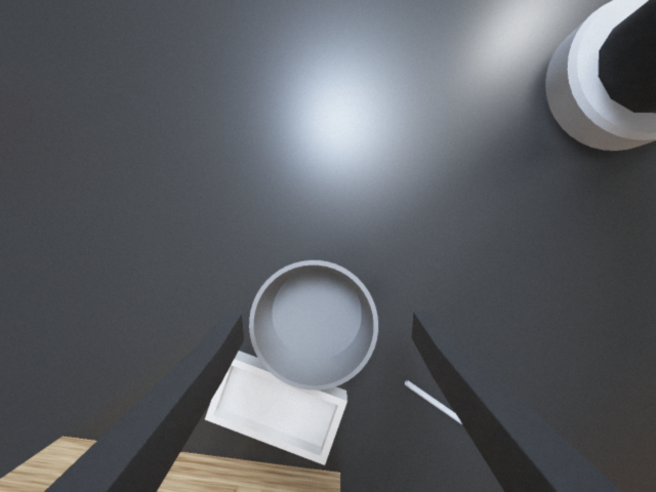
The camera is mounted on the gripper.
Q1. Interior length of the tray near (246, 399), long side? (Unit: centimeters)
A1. 7.4

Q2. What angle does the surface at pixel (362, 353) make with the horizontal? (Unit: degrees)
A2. 83

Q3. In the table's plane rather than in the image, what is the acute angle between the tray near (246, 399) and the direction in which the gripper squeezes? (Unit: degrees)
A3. 20

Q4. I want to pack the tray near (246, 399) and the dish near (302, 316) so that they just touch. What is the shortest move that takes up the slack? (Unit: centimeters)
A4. 0.7

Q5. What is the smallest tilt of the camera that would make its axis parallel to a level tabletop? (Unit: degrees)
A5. 88

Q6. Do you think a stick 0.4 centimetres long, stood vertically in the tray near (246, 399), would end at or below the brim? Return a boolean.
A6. true

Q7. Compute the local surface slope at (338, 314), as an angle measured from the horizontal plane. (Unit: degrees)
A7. 0

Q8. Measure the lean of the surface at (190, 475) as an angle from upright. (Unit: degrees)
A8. 0

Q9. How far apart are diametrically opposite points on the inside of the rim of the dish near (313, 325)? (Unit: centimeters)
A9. 7.0

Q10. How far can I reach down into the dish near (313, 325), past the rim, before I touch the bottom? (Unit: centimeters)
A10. 2.6

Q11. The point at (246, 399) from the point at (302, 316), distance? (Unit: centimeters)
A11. 6.8

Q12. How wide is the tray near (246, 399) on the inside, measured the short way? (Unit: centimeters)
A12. 3.5

